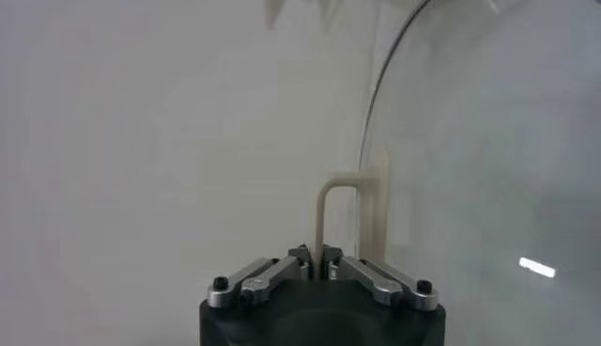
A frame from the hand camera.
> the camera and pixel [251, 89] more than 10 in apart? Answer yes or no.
Yes
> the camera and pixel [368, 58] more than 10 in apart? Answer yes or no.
Yes
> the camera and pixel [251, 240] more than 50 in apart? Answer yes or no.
No
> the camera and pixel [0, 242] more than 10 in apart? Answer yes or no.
Yes
